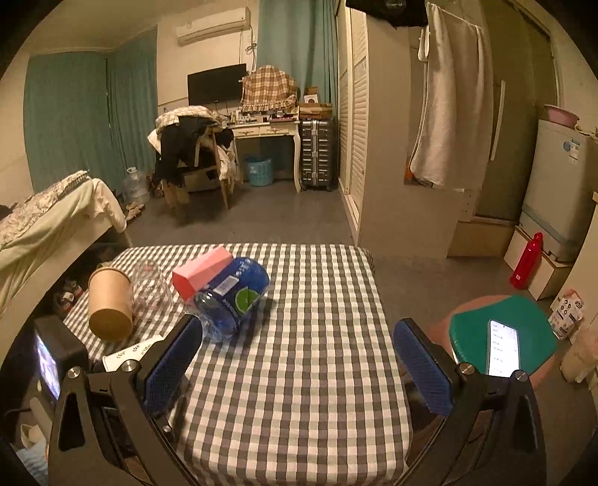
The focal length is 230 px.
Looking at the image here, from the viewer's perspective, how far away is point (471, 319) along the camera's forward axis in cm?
32.6

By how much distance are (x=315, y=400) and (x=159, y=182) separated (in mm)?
2085

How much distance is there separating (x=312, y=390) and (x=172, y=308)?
24.6cm

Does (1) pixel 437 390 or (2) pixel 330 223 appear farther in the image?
(2) pixel 330 223

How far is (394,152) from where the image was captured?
95.6 cm

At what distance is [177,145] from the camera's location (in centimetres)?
127.9

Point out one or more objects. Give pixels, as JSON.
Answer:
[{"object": "white cup", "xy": [130, 353]}, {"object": "phone", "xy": [505, 347]}]

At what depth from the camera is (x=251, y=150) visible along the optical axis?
2.427 meters

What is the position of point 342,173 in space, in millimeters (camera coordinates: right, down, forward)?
(410, -737, 2071)

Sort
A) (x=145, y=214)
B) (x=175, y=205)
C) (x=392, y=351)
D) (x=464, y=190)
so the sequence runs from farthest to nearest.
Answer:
1. (x=145, y=214)
2. (x=175, y=205)
3. (x=464, y=190)
4. (x=392, y=351)

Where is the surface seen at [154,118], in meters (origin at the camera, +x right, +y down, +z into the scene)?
(-1.951, -1.796, 2.278)

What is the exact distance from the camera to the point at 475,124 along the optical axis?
76.3cm

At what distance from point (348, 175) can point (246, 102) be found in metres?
1.355

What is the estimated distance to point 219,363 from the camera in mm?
245

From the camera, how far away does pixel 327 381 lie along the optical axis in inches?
8.88

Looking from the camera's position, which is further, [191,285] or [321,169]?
[321,169]

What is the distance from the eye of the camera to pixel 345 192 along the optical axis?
1875 millimetres

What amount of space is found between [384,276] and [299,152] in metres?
1.475
